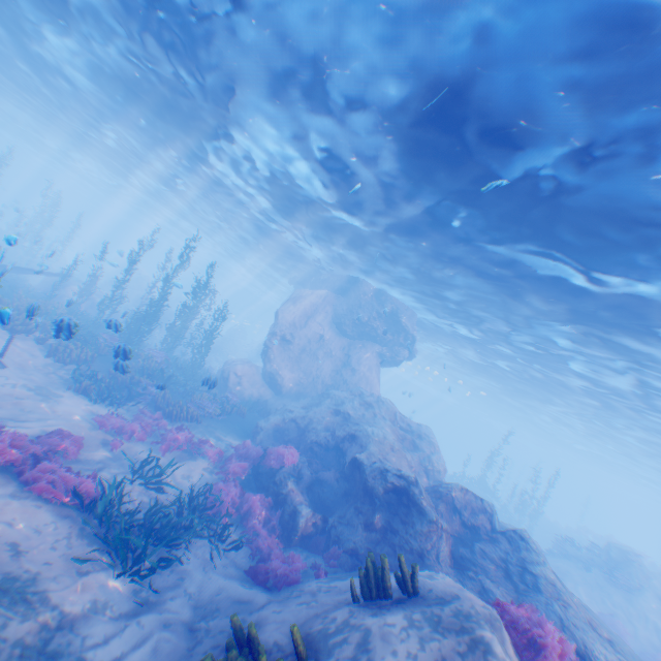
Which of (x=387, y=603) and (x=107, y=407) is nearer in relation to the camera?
(x=387, y=603)

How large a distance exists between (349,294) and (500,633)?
2208 centimetres

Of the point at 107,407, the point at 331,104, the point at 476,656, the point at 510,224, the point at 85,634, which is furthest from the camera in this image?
the point at 107,407

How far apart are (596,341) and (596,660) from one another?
12.8 meters

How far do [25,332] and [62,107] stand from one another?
19563mm

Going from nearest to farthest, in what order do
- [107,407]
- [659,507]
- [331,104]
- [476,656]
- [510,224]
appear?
[476,656] → [331,104] → [510,224] → [107,407] → [659,507]

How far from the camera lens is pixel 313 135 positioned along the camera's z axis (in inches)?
478

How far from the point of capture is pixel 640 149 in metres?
6.95

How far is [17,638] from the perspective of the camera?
4.58m

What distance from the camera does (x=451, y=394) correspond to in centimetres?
6612

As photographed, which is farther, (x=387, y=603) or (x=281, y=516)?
(x=281, y=516)

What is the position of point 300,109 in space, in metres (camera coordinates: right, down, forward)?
(-1.03, -7.49, 11.22)

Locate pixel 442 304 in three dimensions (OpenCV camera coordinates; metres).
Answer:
(7.31, -1.72, 21.55)

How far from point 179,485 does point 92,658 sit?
18.7 feet

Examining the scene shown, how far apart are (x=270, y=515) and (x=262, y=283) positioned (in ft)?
163

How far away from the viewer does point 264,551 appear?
9.19m

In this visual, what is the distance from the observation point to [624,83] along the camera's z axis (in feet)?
19.9

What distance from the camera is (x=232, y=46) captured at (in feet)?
33.2

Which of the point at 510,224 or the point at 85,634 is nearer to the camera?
the point at 85,634

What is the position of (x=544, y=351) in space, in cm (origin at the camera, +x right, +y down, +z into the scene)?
(1306, 129, 2014)

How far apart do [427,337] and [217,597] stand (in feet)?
92.4

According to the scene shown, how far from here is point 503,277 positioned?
47.8 ft

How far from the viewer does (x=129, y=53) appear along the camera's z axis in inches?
521
